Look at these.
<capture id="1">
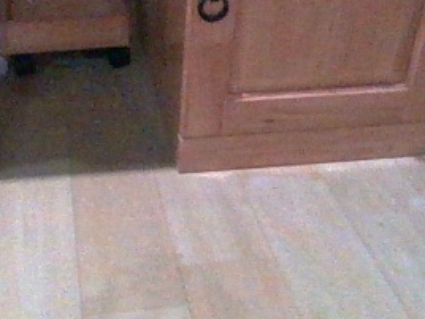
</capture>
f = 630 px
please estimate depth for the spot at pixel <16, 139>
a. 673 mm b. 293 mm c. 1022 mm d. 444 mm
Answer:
c
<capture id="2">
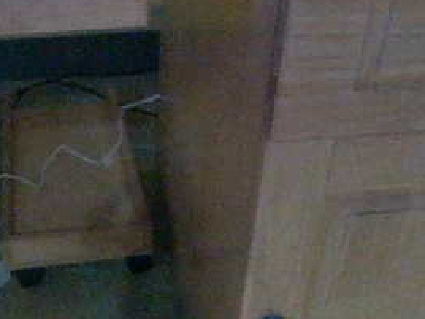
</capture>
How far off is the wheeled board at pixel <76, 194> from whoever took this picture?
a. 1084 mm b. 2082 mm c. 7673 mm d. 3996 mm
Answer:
a
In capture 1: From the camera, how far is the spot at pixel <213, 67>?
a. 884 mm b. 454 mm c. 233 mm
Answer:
a
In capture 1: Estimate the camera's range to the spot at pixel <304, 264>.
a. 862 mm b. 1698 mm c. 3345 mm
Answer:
a
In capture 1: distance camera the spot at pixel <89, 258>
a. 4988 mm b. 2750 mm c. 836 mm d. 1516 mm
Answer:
c
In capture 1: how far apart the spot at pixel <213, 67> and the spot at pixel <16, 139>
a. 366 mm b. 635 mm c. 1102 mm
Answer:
a
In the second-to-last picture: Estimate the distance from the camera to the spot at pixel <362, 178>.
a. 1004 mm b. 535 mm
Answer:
a
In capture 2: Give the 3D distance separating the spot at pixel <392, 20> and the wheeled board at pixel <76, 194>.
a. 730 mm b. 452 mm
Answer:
a
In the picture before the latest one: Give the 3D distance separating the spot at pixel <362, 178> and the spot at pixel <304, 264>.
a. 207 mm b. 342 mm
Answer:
a
